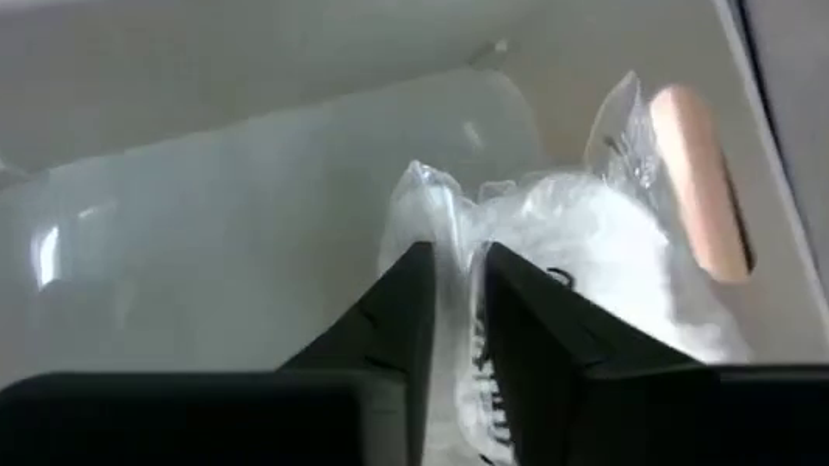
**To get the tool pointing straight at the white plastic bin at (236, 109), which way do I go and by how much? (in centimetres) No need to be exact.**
6 left, then 2 up

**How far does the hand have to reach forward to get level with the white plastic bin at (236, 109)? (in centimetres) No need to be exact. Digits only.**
5

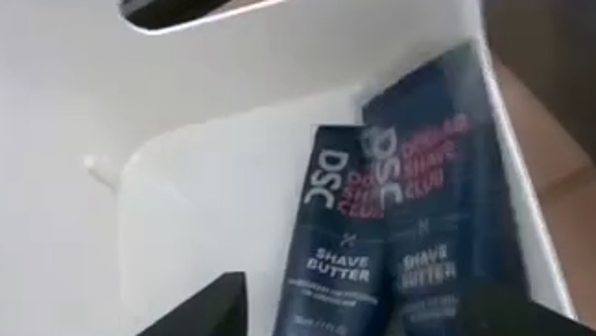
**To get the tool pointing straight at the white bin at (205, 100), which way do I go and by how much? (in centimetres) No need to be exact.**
4 left, then 2 up

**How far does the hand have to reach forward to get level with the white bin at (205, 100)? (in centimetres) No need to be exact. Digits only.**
11

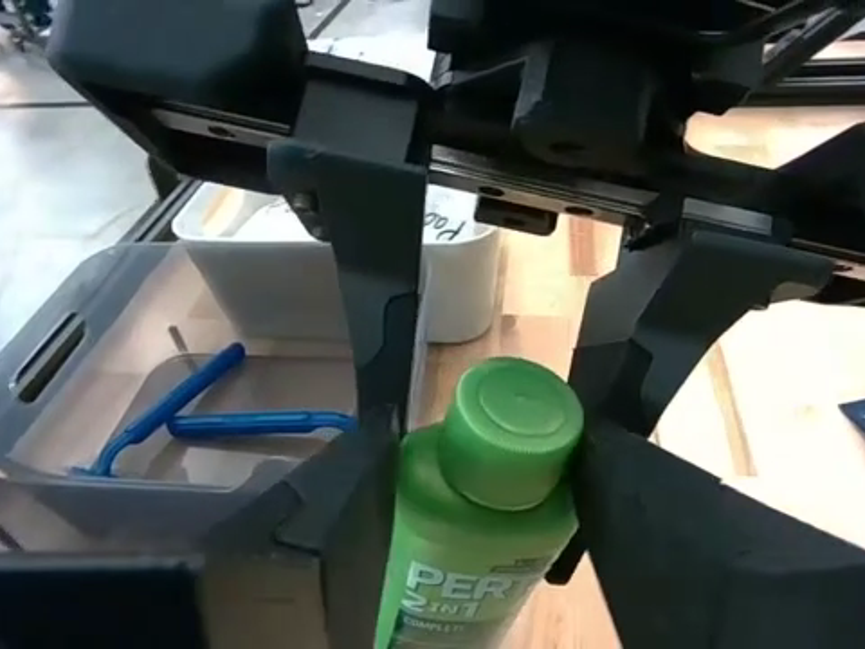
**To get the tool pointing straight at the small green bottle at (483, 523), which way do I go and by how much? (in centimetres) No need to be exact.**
0 left, then 1 down

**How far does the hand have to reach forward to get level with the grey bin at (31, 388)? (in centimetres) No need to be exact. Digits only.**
16

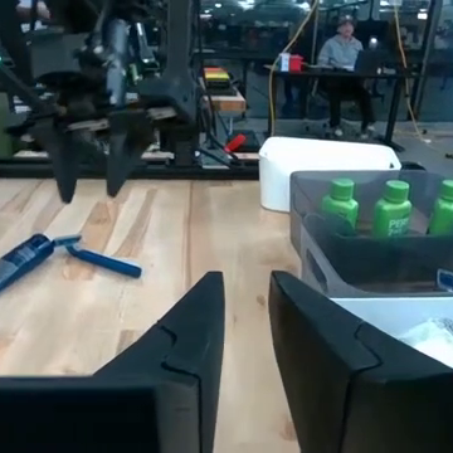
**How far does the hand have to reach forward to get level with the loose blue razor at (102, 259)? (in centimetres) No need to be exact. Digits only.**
31

